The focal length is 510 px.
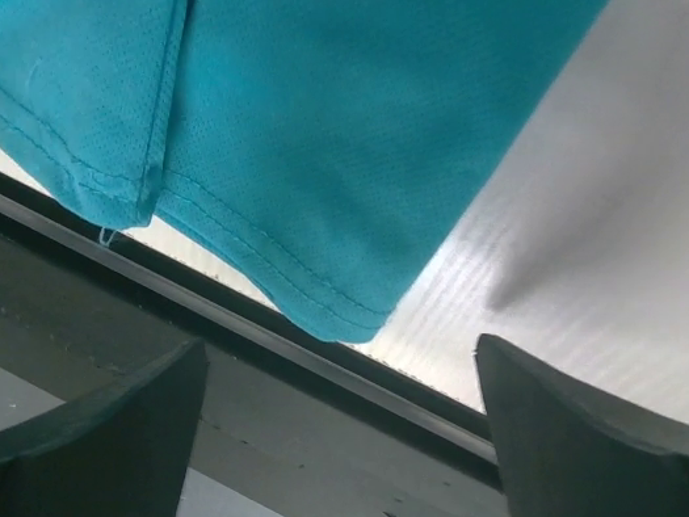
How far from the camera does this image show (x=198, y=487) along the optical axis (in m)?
0.319

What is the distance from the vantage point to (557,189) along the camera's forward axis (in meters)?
0.124

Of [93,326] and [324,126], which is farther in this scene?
[93,326]

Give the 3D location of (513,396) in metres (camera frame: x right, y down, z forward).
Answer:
(0.039, 0.032, 0.117)

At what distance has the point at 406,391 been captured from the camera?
19.3 cm

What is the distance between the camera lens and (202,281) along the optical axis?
197mm

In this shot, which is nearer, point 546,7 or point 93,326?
point 546,7

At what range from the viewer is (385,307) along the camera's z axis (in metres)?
0.155

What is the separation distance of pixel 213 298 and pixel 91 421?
11.8cm

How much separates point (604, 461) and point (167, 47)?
5.21 inches

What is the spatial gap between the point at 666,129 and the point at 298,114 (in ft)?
0.278

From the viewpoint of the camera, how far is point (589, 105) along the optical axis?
0.362 feet

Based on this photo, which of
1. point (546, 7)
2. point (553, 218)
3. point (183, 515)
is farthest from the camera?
point (183, 515)

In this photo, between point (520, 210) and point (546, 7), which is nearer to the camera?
point (546, 7)

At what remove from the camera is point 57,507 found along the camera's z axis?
7.1 cm

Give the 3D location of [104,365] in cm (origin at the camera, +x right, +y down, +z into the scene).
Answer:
(-12.5, 5.6, 26.1)

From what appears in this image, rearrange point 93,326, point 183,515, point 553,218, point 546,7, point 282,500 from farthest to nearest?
point 183,515
point 282,500
point 93,326
point 553,218
point 546,7

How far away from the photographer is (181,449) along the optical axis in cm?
12.4

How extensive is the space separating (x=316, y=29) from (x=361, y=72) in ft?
0.046

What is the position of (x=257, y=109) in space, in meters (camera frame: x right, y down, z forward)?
(-0.023, -0.040, 0.139)

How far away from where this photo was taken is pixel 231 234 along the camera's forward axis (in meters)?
0.155

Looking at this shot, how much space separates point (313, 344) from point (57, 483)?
0.419ft

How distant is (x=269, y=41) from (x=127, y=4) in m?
0.037
